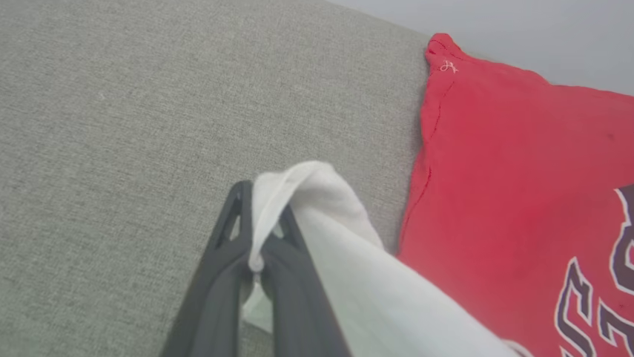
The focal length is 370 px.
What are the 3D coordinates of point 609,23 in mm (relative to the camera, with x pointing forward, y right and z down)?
(540, 414, -220)

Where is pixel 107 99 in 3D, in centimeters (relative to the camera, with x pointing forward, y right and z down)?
(19.5, -12.0, -4.6)

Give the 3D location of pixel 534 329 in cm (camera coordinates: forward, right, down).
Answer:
(19.3, 10.7, 7.4)

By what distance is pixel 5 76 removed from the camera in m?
0.18

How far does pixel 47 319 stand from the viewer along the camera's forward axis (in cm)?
12.7

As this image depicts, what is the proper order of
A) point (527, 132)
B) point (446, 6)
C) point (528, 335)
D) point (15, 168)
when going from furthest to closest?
point (446, 6), point (527, 132), point (528, 335), point (15, 168)

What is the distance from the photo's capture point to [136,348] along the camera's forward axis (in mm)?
132

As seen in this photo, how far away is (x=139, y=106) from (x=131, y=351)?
0.427 ft

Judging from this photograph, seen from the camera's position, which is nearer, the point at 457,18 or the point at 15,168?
the point at 15,168

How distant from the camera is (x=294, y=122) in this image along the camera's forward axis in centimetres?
22.9

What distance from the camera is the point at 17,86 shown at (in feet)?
0.60

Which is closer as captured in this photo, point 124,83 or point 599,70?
point 124,83

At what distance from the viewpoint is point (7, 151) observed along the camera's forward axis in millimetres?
158

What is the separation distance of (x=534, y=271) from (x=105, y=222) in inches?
8.79

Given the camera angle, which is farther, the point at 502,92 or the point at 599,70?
the point at 599,70

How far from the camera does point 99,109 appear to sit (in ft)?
0.62

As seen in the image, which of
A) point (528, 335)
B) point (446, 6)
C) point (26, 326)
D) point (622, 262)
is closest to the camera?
point (26, 326)

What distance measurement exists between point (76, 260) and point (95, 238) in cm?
1.1

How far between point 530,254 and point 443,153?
0.252ft

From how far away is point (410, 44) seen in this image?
1.210 ft

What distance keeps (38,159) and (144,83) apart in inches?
2.99

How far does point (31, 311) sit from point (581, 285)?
27.0 cm

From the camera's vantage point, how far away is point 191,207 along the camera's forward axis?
0.17 m
